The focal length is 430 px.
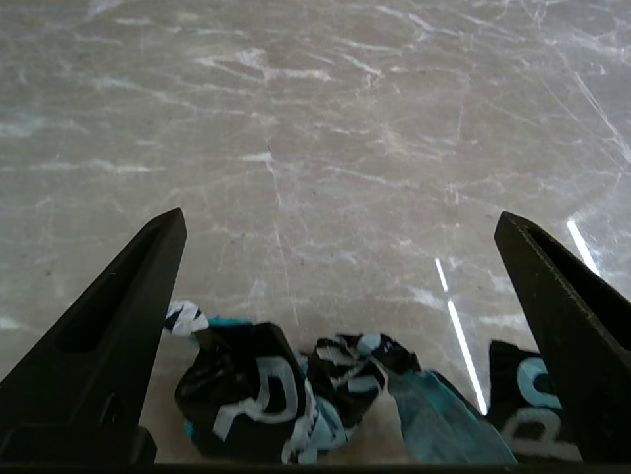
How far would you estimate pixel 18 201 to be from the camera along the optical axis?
0.634ft

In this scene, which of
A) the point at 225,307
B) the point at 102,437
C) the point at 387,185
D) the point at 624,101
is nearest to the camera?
the point at 102,437

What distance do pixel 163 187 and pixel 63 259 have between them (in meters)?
0.056

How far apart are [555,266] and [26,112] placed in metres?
0.247

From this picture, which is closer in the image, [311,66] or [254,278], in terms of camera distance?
[254,278]

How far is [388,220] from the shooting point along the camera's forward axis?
0.775ft

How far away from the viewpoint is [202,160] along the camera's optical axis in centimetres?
22.8

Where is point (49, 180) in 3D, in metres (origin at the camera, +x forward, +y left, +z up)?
(0.202, 0.127, 0.027)

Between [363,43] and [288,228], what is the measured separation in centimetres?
16.4

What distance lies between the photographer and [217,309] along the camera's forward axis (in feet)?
0.624

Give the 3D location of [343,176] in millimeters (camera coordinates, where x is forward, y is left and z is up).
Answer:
(244, -15, 34)

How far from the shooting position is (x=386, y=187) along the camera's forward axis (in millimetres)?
247

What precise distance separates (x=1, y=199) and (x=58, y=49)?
10.3 cm

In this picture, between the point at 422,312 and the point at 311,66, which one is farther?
the point at 311,66

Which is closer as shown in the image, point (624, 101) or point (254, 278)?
point (254, 278)

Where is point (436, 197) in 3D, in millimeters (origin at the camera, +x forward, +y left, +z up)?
(252, -70, 23)

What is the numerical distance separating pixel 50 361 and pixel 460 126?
27.9 centimetres

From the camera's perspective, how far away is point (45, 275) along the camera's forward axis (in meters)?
0.180

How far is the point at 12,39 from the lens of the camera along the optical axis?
0.238 metres

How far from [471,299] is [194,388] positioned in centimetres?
16.0

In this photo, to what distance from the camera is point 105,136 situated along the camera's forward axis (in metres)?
0.221

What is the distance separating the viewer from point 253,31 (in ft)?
0.938

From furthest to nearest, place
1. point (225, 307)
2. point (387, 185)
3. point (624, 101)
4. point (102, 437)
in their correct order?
point (624, 101) > point (387, 185) > point (225, 307) > point (102, 437)
